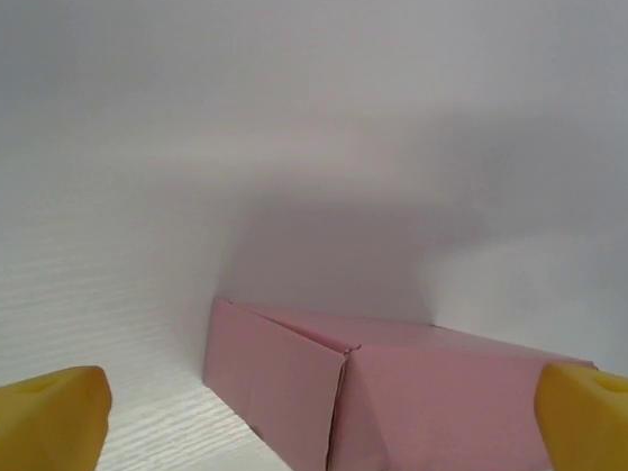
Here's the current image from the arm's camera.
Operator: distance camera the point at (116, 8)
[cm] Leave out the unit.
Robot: 17.7
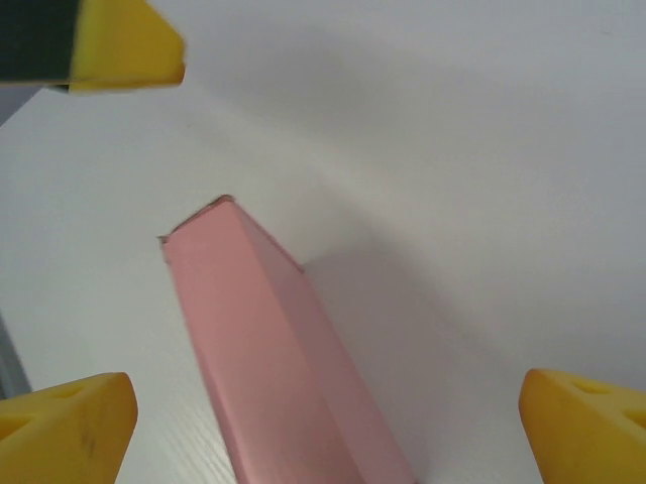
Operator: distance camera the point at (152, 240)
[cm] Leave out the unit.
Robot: 34.1
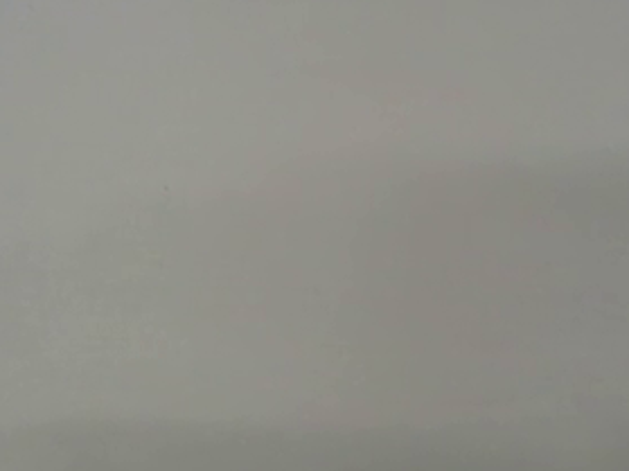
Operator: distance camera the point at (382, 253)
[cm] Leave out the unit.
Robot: 19.5
